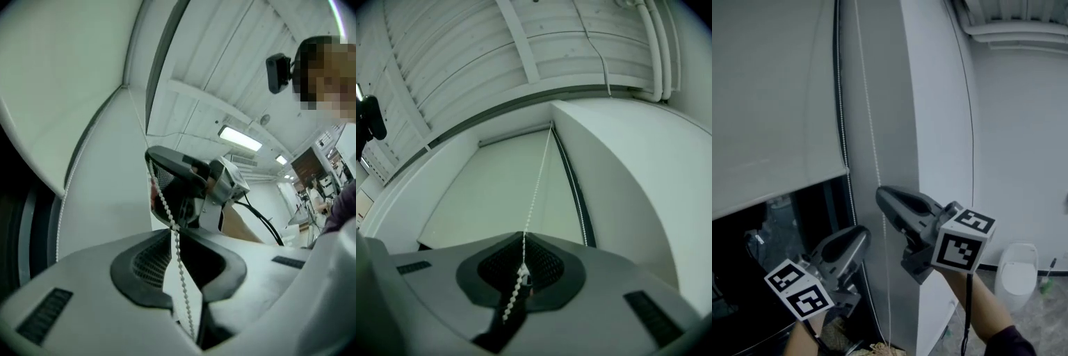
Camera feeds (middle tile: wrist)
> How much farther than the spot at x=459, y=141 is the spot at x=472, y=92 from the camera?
Around 18.7 cm.
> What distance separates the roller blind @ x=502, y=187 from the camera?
Around 48.9 cm.
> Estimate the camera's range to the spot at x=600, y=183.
Around 23.4 cm.
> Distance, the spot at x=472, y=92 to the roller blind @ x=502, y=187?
Around 132.9 cm.
